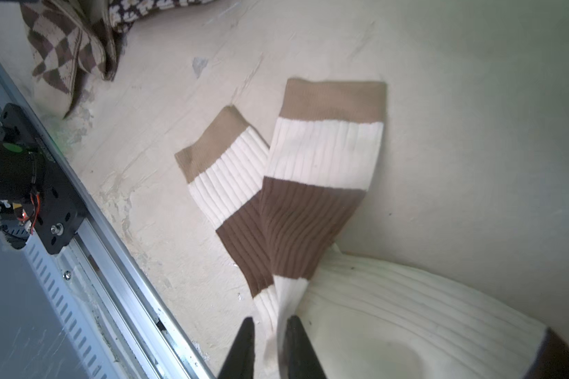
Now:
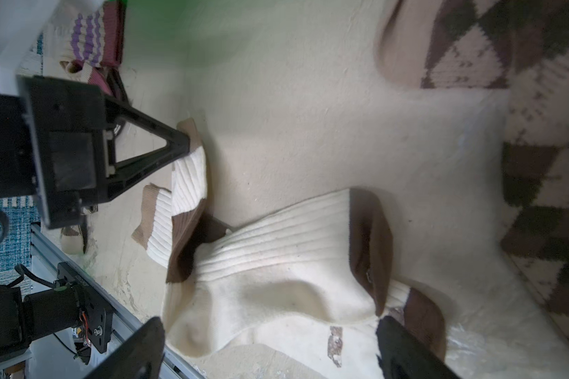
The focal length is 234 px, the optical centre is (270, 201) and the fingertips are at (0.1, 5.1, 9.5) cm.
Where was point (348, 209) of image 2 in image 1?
[537, 347]
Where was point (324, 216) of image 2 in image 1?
[491, 325]
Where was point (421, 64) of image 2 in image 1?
out of view
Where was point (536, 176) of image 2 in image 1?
out of view
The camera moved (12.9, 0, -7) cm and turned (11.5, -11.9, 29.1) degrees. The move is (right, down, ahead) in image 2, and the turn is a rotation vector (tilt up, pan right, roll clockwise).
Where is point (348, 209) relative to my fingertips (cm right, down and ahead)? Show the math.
Match in image 1: (537, 347)
Lens distortion: small
Corrected for the turn = (537, 347) rotated by (-11.5, 11.9, -29.1) degrees = (819, 238)
Disparity in x = 819 - 348 = 471 px
Pixels from centre = 819 - 270 = 549 px
Depth = (focal length · move right - pixels from centre · move ahead) / disparity = (234 · 12.9 - 549 · (-7)) / 471 = (3018.6 - (-3843)) / 471 = 6861.6 / 471 = 14.6 cm
Right of the camera = (x - centre x) · depth / focal length = (348 - 270) · 14.6 / 234 = 4.9 cm
Down from the camera = (y - centre y) · depth / focal length = (209 - 201) · 14.6 / 234 = 0.5 cm
From the fingertips = (right, down, depth) - fingertips = (4.9, 0.5, 14.6) - (0.1, 5.1, 9.5) = (4.8, -4.6, 5.1) cm
Between the fingers? no
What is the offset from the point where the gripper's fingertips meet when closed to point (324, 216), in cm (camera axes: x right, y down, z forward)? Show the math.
Match in image 1: (491, 325)
Lens distortion: small
Corrected for the turn = (491, 325) rotated by (-11.5, 11.9, -29.1) degrees = (707, 241)
Disparity in x = 707 - 324 = 383 px
Pixels from centre = 707 - 270 = 437 px
Depth = (focal length · move right - pixels from centre · move ahead) / disparity = (234 · 12.9 - 437 · (-7)) / 383 = (3018.6 - (-3059)) / 383 = 6077.6 / 383 = 15.9 cm
Right of the camera = (x - centre x) · depth / focal length = (324 - 270) · 15.9 / 234 = 3.7 cm
Down from the camera = (y - centre y) · depth / focal length = (216 - 201) · 15.9 / 234 = 1.0 cm
From the fingertips = (right, down, depth) - fingertips = (3.7, 1.0, 15.9) - (0.1, 5.1, 9.5) = (3.6, -4.1, 6.4) cm
Between the fingers? no
